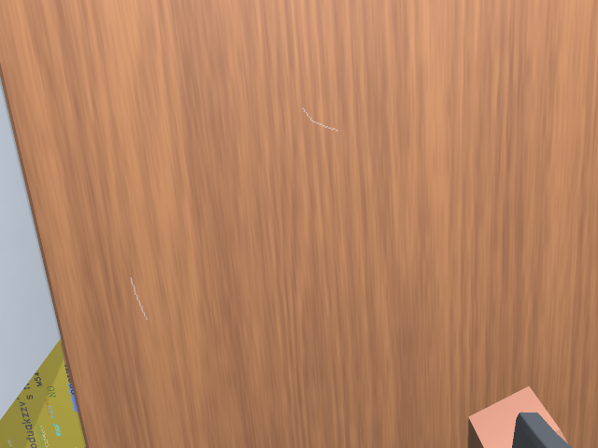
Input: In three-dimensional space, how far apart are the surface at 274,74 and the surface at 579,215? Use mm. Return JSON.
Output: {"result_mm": 119}
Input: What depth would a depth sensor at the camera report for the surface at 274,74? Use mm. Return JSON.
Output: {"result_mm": 190}
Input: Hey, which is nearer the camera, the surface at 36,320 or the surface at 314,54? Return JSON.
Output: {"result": "surface at 314,54"}
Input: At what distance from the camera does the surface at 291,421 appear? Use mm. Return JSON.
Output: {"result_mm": 230}
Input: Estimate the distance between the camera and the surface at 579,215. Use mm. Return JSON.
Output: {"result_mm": 208}
